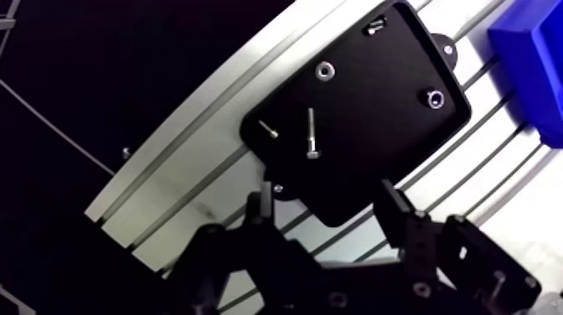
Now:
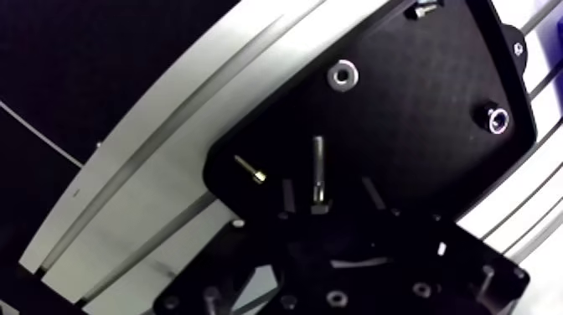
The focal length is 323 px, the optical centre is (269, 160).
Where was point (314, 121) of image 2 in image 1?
[308, 100]
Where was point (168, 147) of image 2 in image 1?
[216, 117]
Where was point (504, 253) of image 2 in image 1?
[466, 215]
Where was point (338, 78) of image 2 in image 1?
[322, 73]
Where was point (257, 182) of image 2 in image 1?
[272, 137]
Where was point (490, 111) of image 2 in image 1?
[428, 92]
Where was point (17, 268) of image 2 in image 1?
[80, 219]
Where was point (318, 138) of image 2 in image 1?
[310, 109]
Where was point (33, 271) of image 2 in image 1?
[95, 220]
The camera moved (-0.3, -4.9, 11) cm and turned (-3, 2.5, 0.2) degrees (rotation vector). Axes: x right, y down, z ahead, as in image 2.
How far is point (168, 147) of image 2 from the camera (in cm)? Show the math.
Match in image 1: (216, 117)
Lens distortion: small
Corrected for the turn = (216, 117) rotated by (3, -2.5, -0.2) degrees = (201, 99)
Parallax in y = 99 − 147 = -48 px
Pixels from centre = 99 − 160 = -61 px
Depth = (focal length × move down − pixels from centre × move ahead) ÷ parallax = (323 × (-4.9) − (-61) × 11) ÷ (-48) = (-1582.7 − (-671)) ÷ (-48) = -911.7 ÷ (-48) = 19.0 cm
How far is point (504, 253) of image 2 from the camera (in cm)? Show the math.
Match in image 1: (466, 215)
Lens distortion: too large to triangulate
Estimated depth ≈ 25.9 cm
